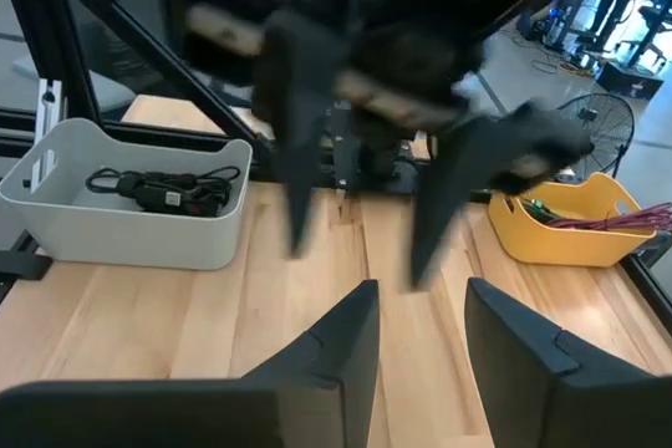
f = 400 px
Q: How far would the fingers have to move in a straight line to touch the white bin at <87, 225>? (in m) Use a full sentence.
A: The gap between the jaw tips and the white bin at <87, 225> is about 0.365 metres.
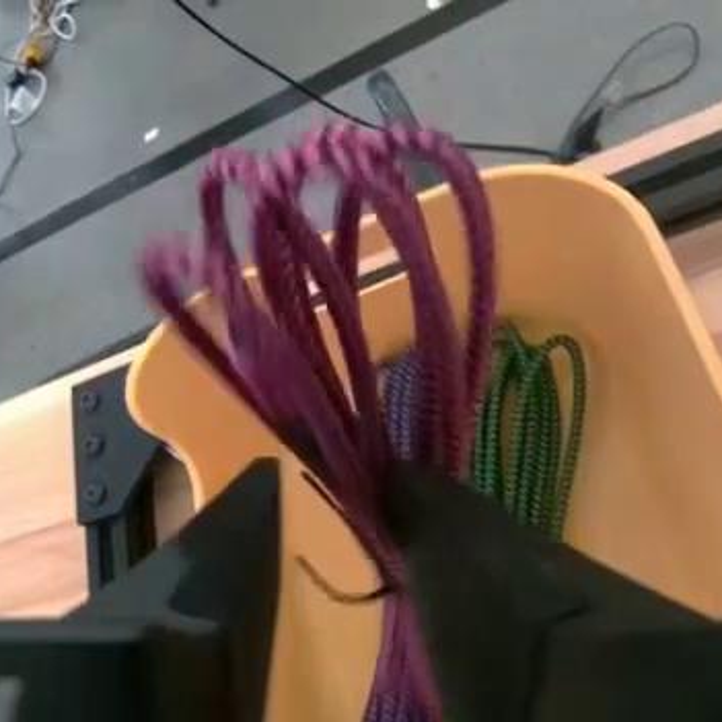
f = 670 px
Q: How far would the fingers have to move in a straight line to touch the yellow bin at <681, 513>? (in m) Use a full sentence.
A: The gap between the jaw tips and the yellow bin at <681, 513> is about 0.129 metres.
